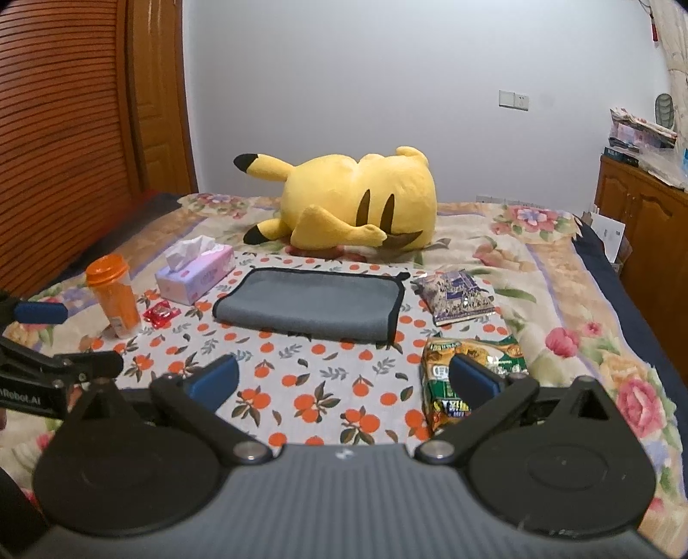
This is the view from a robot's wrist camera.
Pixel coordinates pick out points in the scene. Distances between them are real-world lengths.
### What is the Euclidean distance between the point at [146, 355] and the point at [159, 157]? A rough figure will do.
165 centimeters.

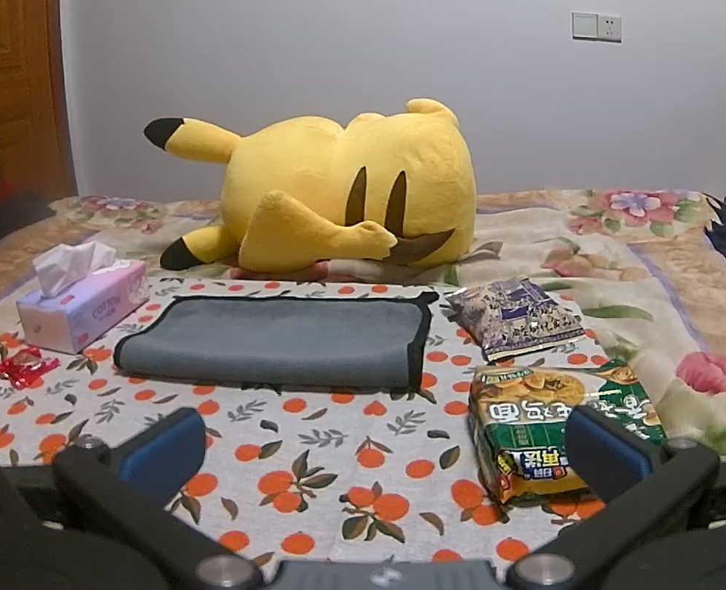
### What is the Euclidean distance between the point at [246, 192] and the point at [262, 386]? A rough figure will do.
37 centimeters.

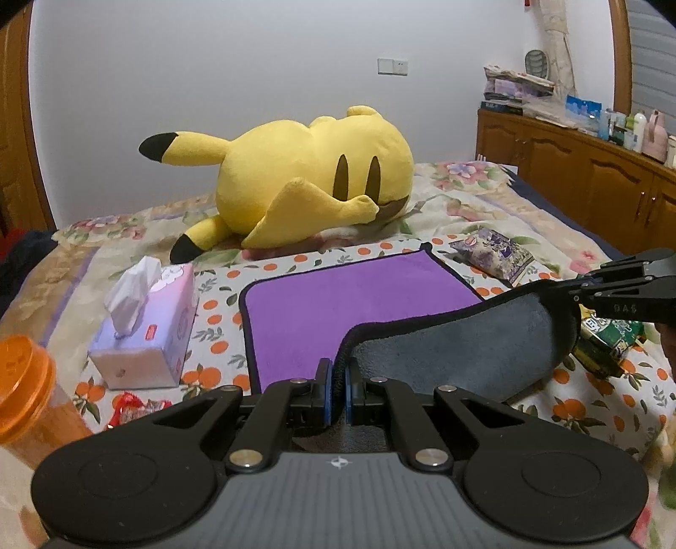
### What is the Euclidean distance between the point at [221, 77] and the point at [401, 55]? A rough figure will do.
94 centimeters.

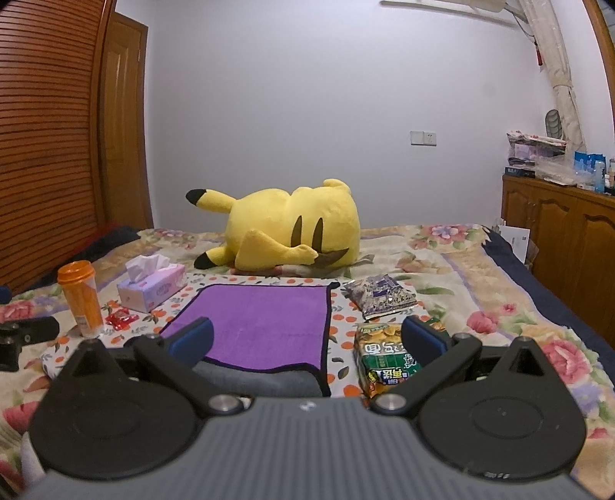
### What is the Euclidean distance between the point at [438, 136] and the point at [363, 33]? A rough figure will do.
85 centimeters.

